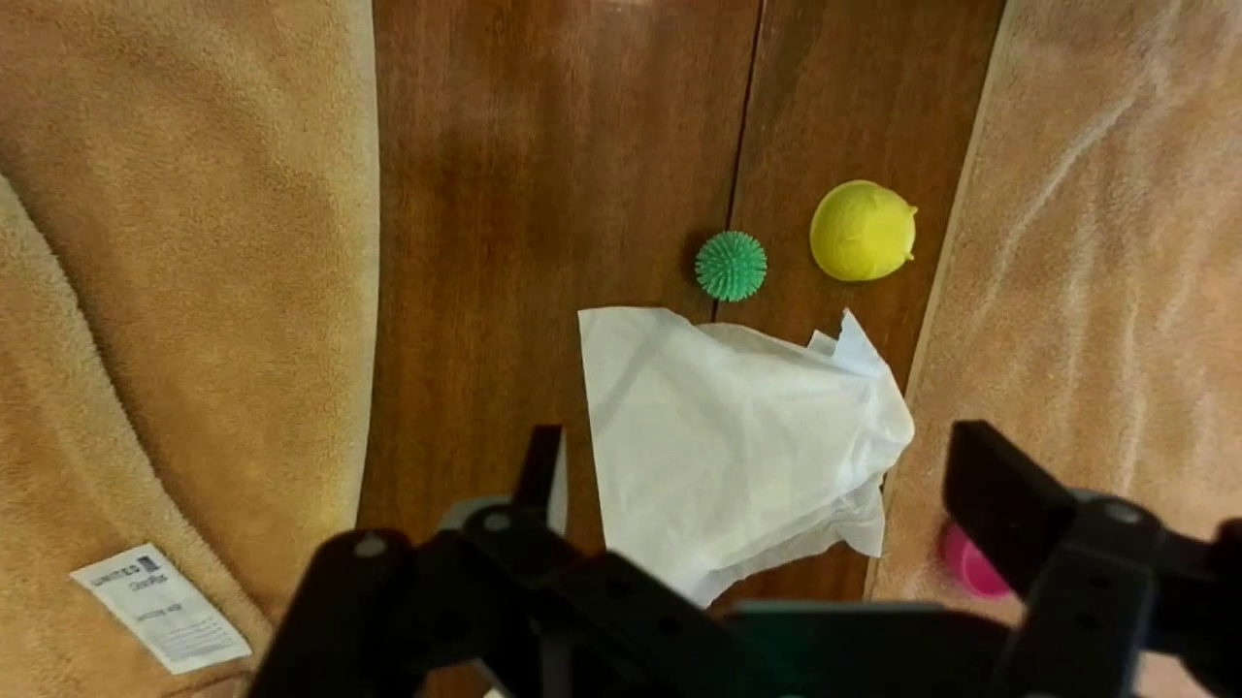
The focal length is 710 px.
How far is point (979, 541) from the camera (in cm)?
14.5
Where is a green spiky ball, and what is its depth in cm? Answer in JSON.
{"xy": [730, 265], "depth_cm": 38.7}
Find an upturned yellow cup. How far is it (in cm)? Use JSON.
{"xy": [863, 230], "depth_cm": 39.6}
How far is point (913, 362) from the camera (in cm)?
46.0
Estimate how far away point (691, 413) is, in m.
0.432
